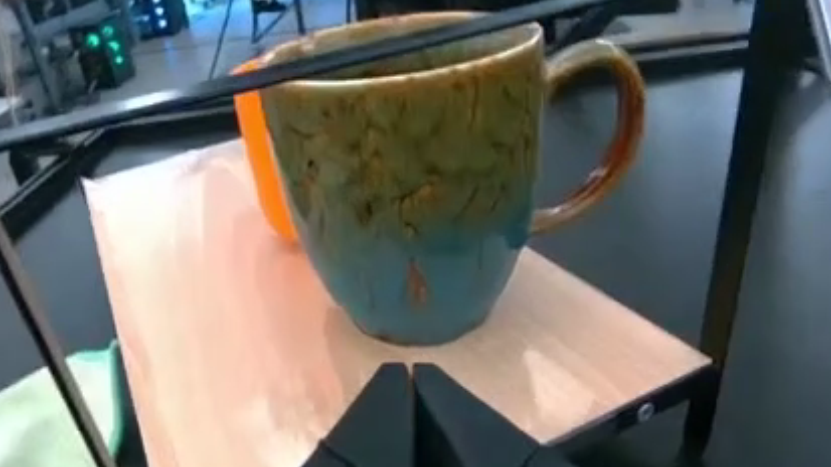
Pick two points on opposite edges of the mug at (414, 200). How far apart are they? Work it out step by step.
Real size ~ 14.4 cm
Opposite edges: (295, 229), (637, 147)
Apparent size = sqrt((637 - 295)**2 + (229 - 147)**2) = 352 px
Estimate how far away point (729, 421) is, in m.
0.281
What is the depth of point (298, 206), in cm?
24.5
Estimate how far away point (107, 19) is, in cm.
425.9
